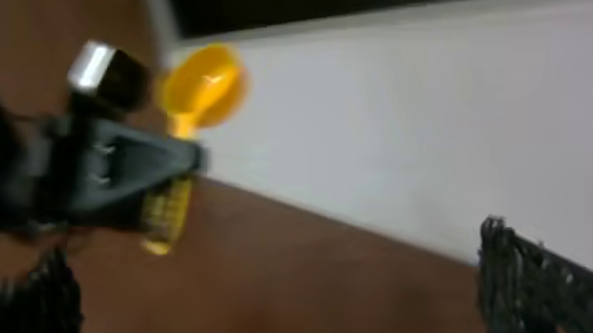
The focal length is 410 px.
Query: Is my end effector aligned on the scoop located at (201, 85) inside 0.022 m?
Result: no
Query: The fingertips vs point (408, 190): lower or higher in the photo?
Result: lower
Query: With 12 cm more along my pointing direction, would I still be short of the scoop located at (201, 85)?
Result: yes
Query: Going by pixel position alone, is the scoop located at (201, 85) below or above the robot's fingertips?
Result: above
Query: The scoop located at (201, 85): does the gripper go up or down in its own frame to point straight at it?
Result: down
